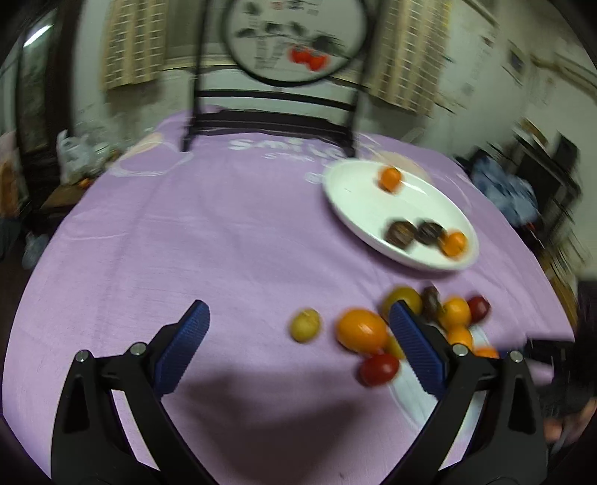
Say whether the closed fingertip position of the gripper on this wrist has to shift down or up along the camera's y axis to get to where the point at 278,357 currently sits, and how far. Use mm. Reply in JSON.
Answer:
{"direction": "down", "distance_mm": 58}

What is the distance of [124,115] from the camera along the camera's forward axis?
2.670 feet

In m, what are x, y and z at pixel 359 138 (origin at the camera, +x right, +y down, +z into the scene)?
(0.163, -0.265, 0.560)

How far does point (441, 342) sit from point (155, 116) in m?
1.294

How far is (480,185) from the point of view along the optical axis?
91.7cm

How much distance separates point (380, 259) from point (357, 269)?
0.038 m

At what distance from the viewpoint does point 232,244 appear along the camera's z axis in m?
0.232

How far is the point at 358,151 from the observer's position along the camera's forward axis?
499 millimetres

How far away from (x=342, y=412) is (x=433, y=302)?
0.417 feet

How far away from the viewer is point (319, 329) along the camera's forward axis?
0.171 meters

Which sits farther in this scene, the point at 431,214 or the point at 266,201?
the point at 431,214

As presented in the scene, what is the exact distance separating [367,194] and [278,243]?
18.9cm

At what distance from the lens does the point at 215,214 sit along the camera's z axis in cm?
25.9

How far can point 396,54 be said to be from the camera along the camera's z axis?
2.138 ft

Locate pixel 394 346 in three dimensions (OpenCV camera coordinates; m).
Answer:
(0.079, 0.090, 0.163)

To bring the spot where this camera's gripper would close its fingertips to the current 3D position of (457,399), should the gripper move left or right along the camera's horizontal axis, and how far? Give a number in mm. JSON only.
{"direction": "right", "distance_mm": 45}

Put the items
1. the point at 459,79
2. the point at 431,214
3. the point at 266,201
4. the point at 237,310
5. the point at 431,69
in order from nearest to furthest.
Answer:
1. the point at 237,310
2. the point at 266,201
3. the point at 431,214
4. the point at 431,69
5. the point at 459,79

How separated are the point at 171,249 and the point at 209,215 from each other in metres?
0.065

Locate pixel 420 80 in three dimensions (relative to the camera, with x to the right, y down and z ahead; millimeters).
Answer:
(550, -708, 750)

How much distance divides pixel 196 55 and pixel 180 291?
441mm

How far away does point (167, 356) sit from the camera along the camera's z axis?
0.212ft

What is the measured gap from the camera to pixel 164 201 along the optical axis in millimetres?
255

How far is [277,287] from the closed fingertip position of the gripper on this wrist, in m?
0.079

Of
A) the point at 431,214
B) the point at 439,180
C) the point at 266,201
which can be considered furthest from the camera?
the point at 439,180

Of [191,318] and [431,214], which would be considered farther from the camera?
[431,214]

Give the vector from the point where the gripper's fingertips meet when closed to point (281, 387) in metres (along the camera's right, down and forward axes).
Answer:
(-0.013, 0.075, 0.011)

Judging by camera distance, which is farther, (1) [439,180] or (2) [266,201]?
(1) [439,180]
